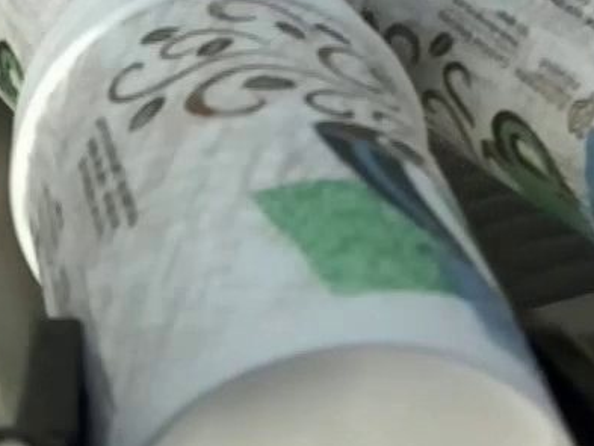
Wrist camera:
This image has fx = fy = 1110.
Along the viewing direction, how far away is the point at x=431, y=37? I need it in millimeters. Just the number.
287
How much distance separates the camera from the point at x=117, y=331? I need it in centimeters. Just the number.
15.7
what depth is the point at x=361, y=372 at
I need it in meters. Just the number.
0.150
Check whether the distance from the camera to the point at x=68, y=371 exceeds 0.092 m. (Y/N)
Y
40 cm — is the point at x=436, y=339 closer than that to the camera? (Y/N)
Y
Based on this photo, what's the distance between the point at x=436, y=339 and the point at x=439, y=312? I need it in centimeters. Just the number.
0.6
